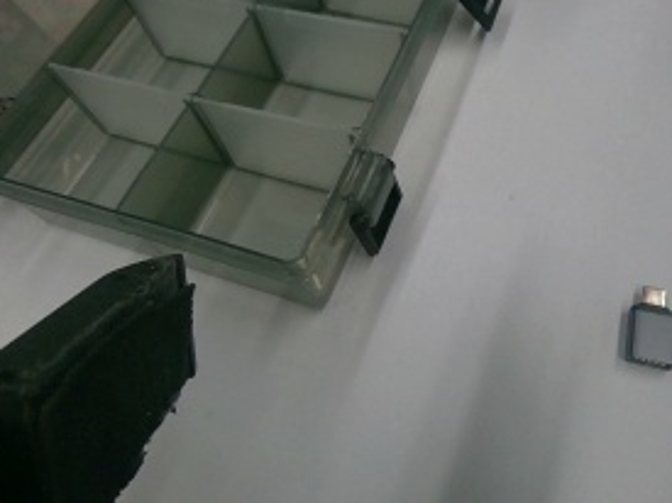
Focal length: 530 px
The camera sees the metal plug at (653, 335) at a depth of 16 cm.
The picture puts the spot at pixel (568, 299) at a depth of 18 cm.
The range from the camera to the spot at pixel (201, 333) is 20 cm.
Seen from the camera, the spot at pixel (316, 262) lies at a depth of 16 cm.
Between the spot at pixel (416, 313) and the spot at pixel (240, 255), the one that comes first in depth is the spot at pixel (240, 255).
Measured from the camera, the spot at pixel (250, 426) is 18 cm away.
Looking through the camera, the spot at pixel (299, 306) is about 20 cm away.
